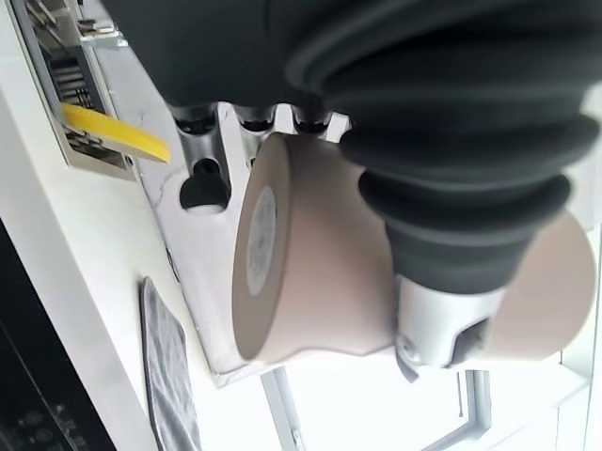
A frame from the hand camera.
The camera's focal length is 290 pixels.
Given the spot at (130, 266) and the spot at (411, 130), the farther one from the lens is the spot at (130, 266).
The distance between the camera and the spot at (1, 331) comes out to 317 mm.
Looking through the camera, the spot at (190, 285) is about 887 mm away.
Between the spot at (255, 343) and the spot at (181, 253), the one lying at greater depth is the spot at (181, 253).
In this image, the depth of the spot at (587, 123) is roughly 51 mm.
distance from the spot at (1, 331) to the spot at (190, 285) is roughly 572 mm
